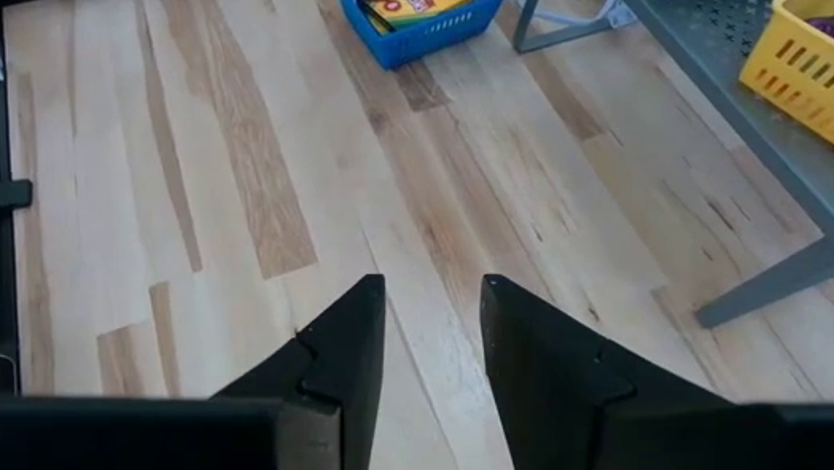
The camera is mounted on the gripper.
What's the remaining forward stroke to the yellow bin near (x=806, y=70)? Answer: 193 mm
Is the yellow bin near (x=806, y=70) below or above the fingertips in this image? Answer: above
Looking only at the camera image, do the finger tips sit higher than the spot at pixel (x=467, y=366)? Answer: yep
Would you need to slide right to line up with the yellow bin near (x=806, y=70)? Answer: yep
